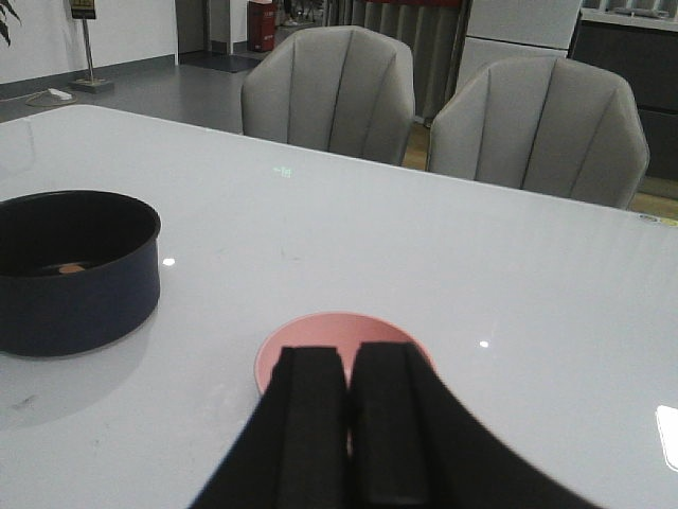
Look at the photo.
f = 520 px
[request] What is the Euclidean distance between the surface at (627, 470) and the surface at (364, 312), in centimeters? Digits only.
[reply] 26.3
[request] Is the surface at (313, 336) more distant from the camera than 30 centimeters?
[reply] Yes
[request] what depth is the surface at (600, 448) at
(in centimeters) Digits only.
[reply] 41.6
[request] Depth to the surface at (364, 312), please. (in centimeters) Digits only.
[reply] 55.0
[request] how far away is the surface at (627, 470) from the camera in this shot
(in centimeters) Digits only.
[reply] 40.0
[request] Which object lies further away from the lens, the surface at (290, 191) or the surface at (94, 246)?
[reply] surface at (290, 191)
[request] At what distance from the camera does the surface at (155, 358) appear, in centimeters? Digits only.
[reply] 46.0
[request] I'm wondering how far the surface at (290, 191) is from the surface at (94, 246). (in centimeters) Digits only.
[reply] 32.2
